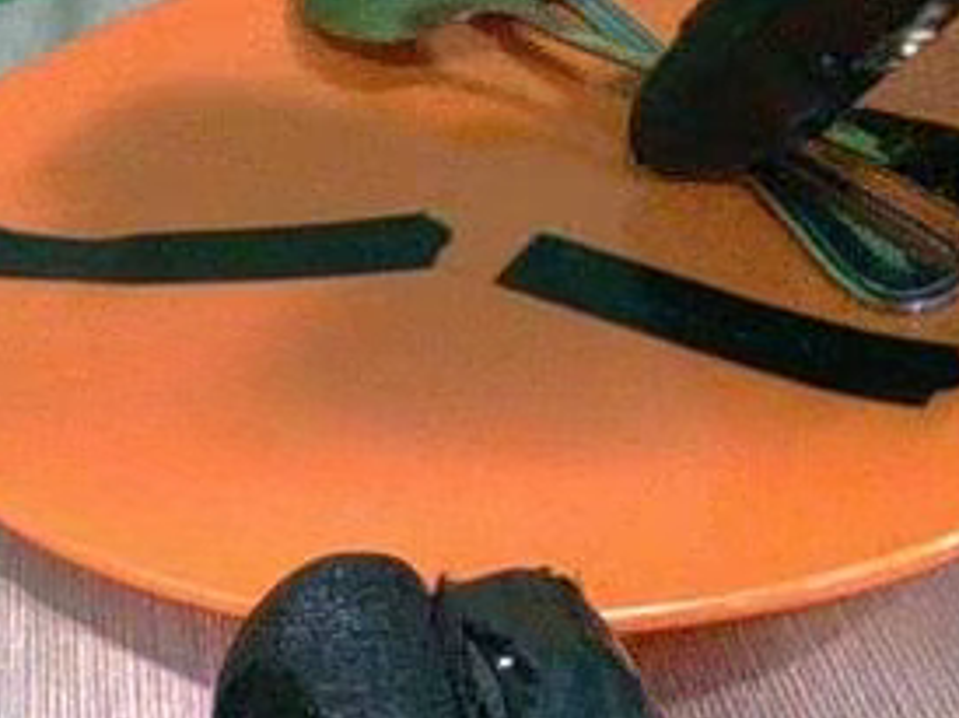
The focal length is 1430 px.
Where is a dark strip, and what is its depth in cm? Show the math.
Pixel: (628, 292)
Endpoints: (514, 265), (953, 385)
Apparent span = sqrt((953 - 514)^2 + (385 - 265)^2) = 455 px
Actual span: about 7.5 cm
Distance = focal length * actual span / apparent span = 1430 * 7.5 / 455 = 23.6 cm
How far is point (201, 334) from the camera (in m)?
0.249
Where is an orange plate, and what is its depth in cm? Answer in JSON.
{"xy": [190, 439], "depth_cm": 22.6}
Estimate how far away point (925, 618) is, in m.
0.193
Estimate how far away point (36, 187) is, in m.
0.286
